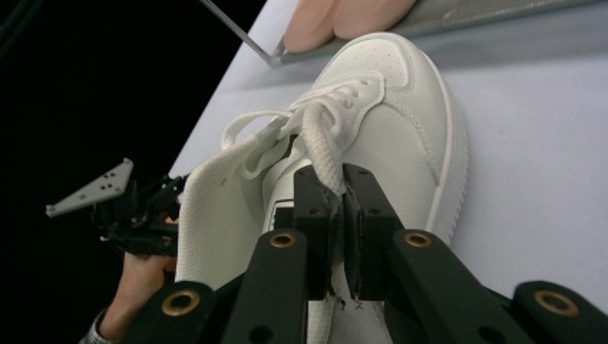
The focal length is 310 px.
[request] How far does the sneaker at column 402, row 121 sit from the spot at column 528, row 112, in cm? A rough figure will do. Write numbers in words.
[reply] nine centimetres
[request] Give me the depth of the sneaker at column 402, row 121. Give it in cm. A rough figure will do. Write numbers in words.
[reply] seventeen centimetres
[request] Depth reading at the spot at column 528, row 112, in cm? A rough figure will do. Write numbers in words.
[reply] nineteen centimetres
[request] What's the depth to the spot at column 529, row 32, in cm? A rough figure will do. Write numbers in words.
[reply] twenty-one centimetres
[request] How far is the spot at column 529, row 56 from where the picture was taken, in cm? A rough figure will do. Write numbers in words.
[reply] twenty centimetres
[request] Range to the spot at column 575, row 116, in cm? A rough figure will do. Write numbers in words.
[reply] seventeen centimetres
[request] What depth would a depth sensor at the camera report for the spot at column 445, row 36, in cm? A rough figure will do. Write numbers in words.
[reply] twenty-six centimetres
